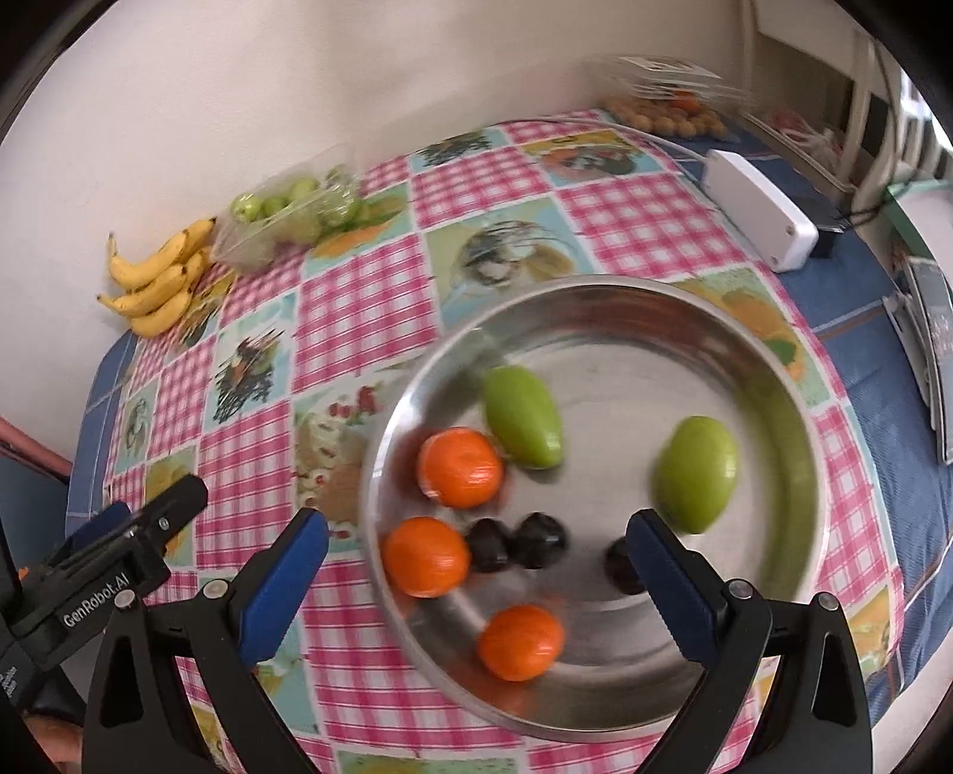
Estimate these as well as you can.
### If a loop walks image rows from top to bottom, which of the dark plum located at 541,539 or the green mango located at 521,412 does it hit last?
the dark plum

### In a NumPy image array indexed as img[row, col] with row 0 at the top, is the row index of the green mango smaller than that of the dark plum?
yes

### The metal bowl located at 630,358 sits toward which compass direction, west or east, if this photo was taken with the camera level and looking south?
west

